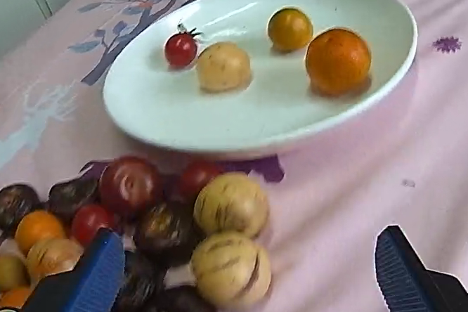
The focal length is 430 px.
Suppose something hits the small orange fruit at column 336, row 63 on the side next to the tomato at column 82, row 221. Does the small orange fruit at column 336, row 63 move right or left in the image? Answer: right
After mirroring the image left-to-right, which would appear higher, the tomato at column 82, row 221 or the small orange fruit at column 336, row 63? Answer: the small orange fruit
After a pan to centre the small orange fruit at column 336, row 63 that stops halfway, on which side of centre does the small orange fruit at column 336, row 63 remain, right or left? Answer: right
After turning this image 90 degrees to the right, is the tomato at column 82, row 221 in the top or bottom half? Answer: top
